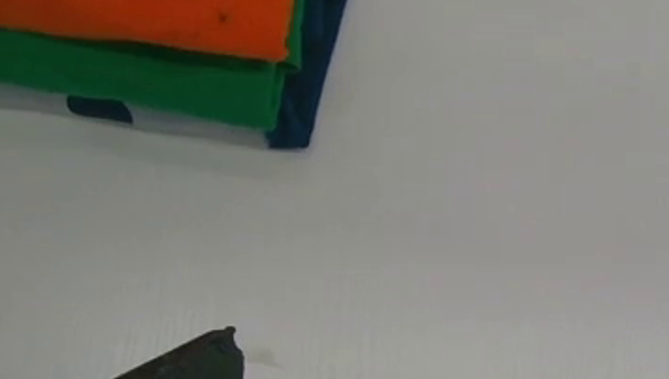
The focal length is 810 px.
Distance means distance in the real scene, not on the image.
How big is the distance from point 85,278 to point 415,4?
0.211 m

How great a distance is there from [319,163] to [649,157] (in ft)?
0.575

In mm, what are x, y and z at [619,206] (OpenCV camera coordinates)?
(150, 8, 410)

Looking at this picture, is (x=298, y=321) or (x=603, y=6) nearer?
(x=298, y=321)

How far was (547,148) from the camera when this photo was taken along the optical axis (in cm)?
41.9

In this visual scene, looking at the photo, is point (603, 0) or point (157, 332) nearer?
point (157, 332)

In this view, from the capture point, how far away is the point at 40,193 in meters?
0.416

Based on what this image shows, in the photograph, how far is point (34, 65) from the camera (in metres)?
0.377

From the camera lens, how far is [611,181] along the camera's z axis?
413 millimetres

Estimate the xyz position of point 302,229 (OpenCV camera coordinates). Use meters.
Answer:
(-0.013, 0.019, 0.410)

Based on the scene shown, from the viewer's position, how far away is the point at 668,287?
398 mm

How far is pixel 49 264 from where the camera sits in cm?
40.7

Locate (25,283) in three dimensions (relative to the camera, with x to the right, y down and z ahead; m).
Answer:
(-0.135, 0.043, 0.405)

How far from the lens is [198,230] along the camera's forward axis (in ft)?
1.346

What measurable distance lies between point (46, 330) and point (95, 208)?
0.059 m

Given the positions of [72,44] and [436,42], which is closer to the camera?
[72,44]

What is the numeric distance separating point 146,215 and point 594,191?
22.2 cm

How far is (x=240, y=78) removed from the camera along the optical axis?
0.373 meters

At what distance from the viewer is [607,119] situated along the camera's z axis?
42.3 centimetres

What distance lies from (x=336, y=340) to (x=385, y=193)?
7.7 cm

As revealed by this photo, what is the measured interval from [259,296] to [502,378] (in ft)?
0.403
